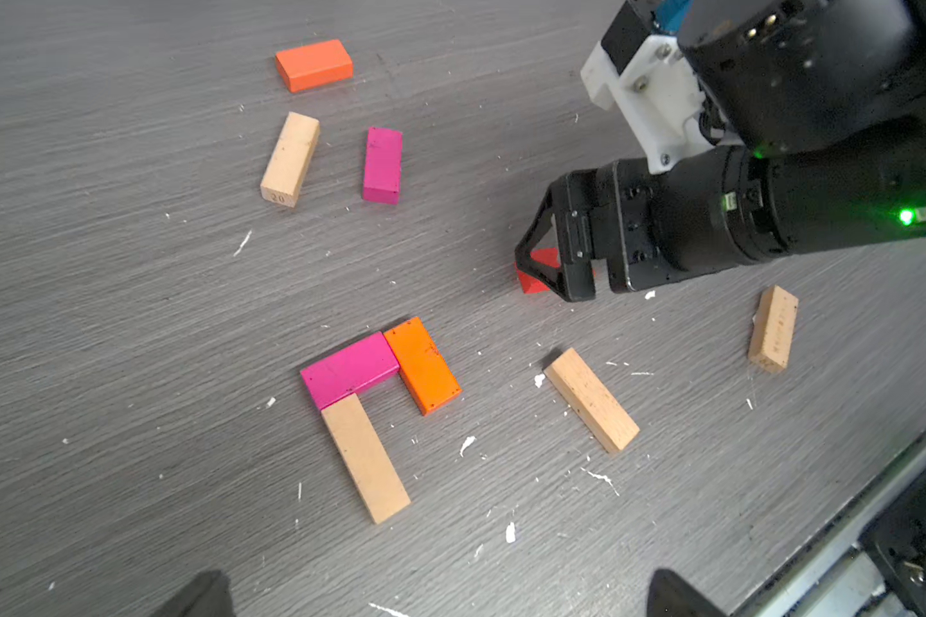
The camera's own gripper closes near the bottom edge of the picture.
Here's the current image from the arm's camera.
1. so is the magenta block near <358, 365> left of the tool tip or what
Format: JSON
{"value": true}
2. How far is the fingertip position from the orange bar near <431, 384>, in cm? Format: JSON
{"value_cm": 20.2}
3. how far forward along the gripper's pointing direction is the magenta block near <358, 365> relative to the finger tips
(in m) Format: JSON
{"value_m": 0.193}
